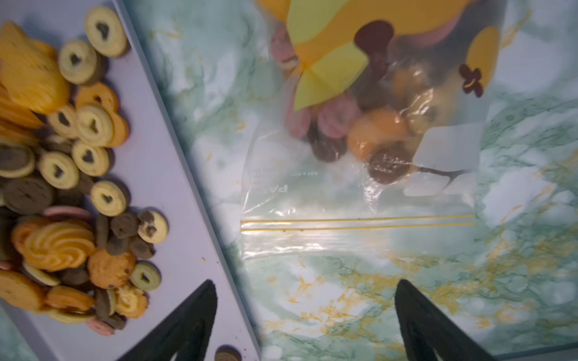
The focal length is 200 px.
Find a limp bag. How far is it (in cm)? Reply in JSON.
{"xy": [364, 155], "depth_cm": 16.3}
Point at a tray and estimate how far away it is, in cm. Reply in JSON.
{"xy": [151, 167], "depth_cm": 17.6}
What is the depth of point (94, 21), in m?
0.145
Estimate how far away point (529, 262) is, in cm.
17.2
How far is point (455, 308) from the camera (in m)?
0.187
